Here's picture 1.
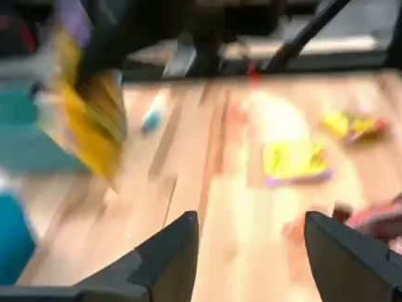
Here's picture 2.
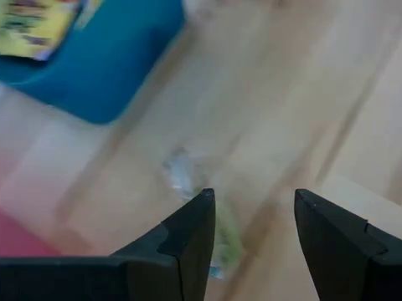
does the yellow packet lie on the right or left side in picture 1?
right
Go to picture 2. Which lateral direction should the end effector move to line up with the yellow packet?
left
